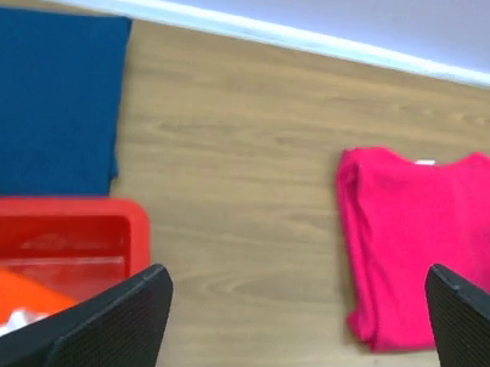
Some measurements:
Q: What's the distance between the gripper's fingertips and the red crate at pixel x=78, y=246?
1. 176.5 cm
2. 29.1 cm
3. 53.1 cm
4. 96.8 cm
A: 2.
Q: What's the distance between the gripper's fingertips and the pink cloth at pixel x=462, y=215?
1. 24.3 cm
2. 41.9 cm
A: 2.
